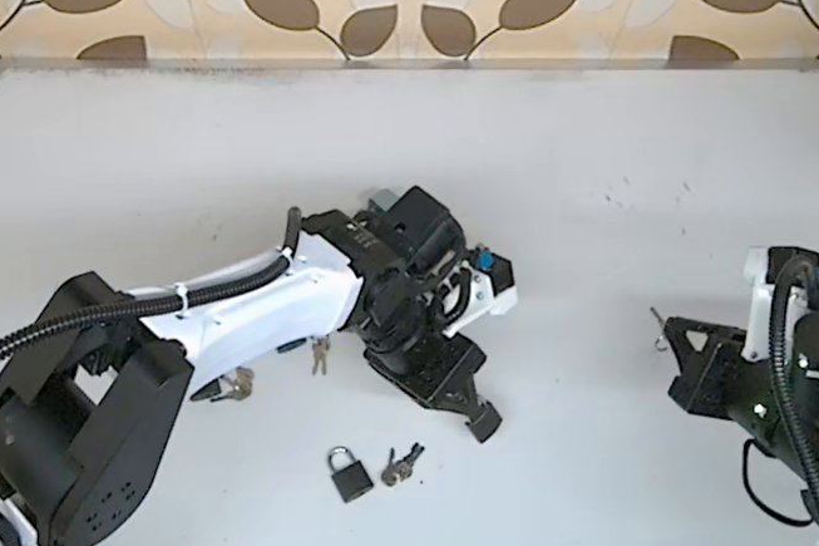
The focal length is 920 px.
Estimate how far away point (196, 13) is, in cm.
120.9
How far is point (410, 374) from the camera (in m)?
0.782
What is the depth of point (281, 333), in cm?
60.8
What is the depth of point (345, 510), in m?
0.868
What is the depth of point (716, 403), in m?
0.714
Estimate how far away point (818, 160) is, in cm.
113.4
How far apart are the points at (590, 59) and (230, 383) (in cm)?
66.5
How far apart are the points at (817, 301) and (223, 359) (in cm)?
43.9
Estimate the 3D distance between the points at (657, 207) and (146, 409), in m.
0.765
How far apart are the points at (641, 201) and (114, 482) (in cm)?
76.6
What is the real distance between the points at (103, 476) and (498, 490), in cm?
50.1
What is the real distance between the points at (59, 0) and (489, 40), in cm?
56.8
